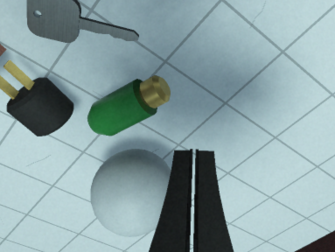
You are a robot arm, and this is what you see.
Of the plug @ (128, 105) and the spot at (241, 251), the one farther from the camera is the spot at (241, 251).
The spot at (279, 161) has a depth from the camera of 10 inches.
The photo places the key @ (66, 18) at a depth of 7 inches.
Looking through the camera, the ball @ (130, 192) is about 8 inches away.
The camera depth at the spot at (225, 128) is 9 inches.
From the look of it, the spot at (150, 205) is 8 inches from the camera.
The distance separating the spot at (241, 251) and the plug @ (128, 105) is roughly 9 inches.
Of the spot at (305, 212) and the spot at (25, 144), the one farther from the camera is the spot at (305, 212).
